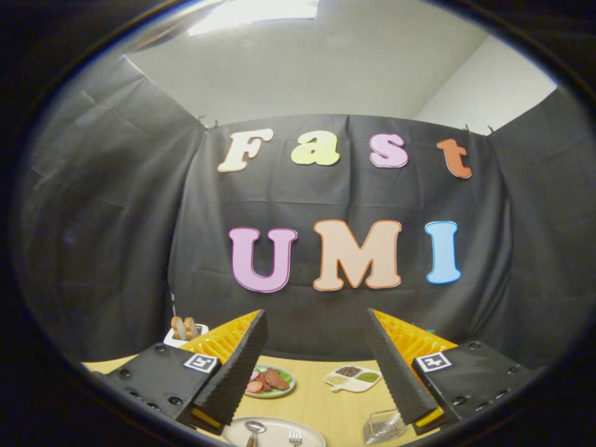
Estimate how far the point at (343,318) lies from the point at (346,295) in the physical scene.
Around 10.7 centimetres

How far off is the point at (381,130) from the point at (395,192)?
Around 48.9 centimetres

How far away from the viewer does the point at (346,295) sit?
Around 73.9 centimetres

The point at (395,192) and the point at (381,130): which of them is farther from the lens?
The point at (381,130)

